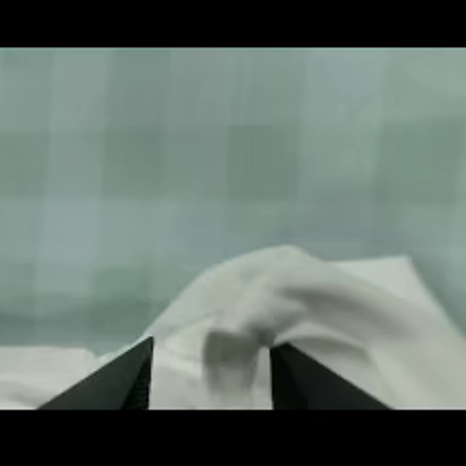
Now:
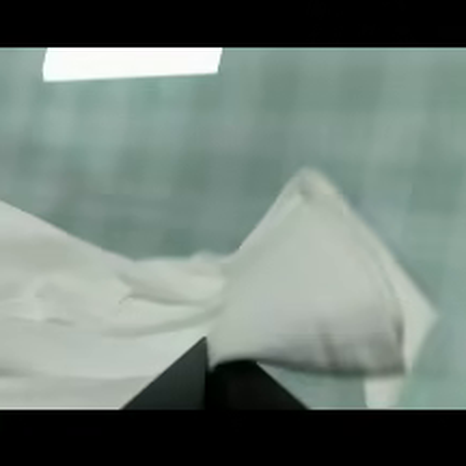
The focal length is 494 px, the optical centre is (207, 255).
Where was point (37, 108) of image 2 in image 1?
out of view
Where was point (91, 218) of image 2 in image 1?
out of view
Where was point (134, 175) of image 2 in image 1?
out of view
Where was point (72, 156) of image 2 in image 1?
out of view
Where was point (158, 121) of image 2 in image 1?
out of view
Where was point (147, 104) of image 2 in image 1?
out of view
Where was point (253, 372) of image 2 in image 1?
on the gripper
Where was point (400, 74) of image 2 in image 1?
out of view
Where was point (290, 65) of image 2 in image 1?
out of view
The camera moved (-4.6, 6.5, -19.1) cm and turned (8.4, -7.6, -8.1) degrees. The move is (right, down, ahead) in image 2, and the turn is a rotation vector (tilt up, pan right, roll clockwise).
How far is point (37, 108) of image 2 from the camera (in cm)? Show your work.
Match in image 1: out of view, so can't triangulate
Depth by eye: about 61.5 cm
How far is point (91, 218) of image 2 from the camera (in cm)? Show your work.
Match in image 1: out of view, so can't triangulate
Depth by eye: about 56.1 cm
